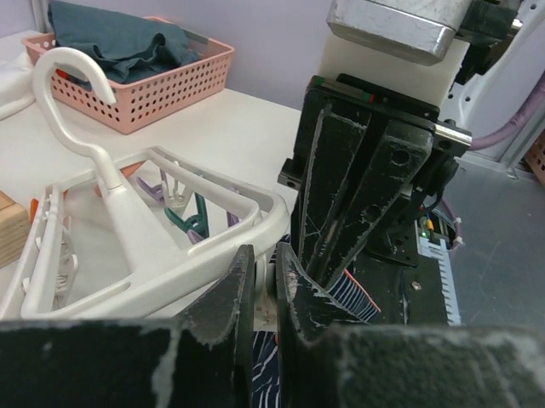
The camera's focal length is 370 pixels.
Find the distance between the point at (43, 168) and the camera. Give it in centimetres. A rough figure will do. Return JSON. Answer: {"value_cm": 46}
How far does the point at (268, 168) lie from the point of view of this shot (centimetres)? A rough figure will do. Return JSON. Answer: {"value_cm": 57}
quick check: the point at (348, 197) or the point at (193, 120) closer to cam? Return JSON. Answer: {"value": "point at (348, 197)"}
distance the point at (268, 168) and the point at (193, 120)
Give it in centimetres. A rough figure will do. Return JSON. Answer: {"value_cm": 17}
